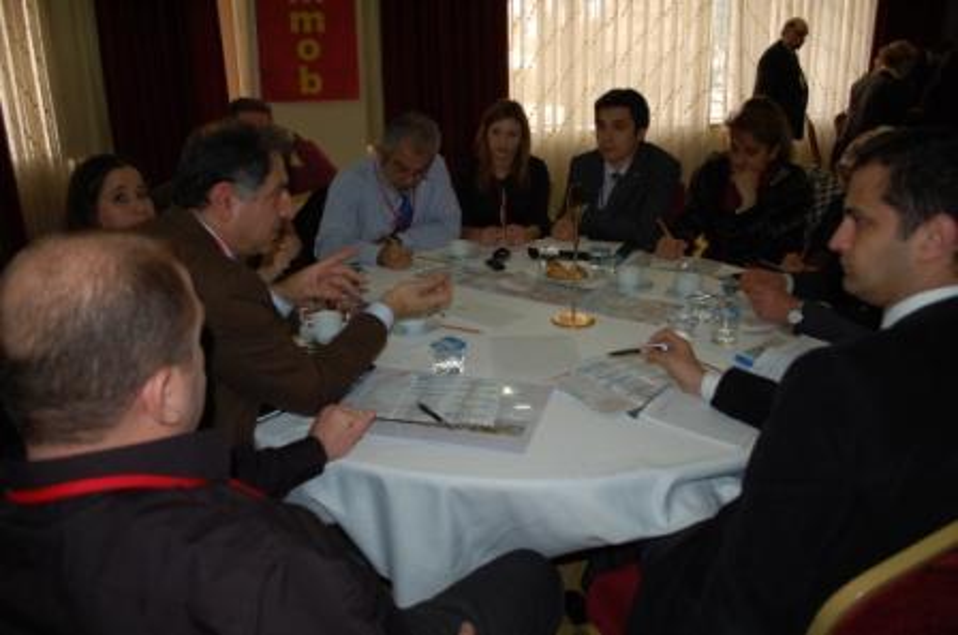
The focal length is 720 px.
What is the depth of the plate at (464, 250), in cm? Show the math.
Opposite edges: (448, 249), (477, 249)
Physical span ≈ 10.5 cm
Span in pixels = 477 - 448 = 29 px
Distance from the camera = focal length * physical span / span in pixels = 720 * 10.5 / 29 = 260.7 cm
